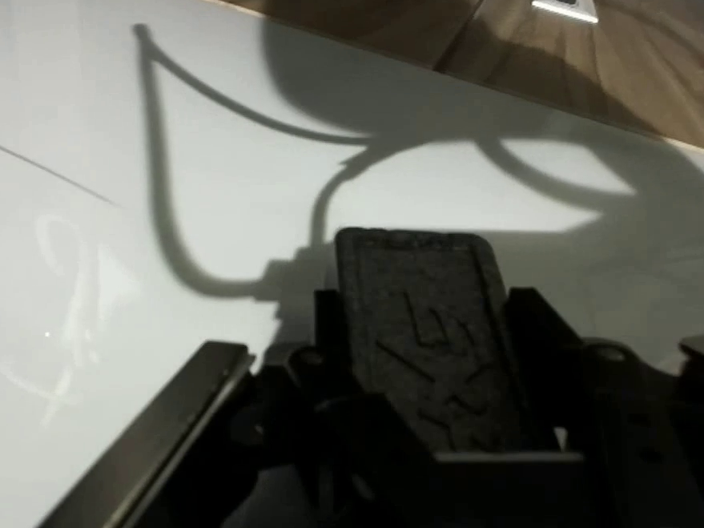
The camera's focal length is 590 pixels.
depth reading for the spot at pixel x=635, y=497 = 78 mm.
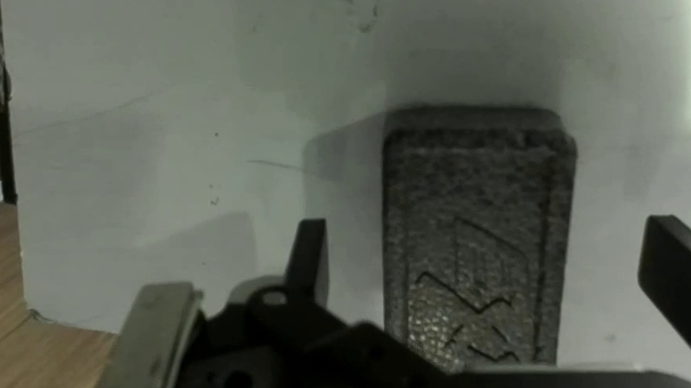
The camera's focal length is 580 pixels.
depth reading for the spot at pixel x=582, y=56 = 159 mm.
